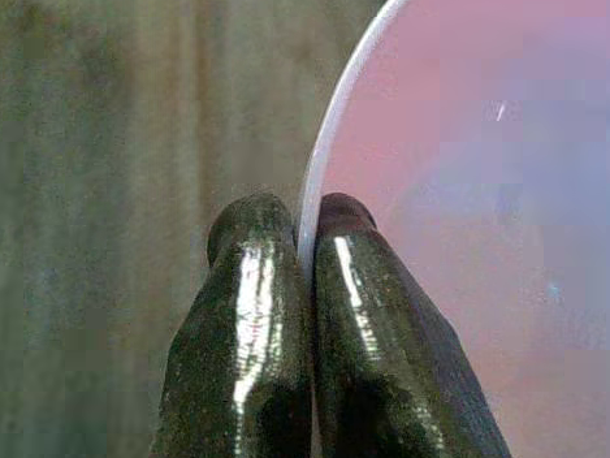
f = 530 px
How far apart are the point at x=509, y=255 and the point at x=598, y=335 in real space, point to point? It's about 34mm.
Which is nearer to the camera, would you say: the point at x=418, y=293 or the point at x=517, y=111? Pretty sure it's the point at x=418, y=293.
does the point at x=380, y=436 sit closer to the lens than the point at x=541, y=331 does yes
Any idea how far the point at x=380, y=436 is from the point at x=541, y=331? 98mm or so.
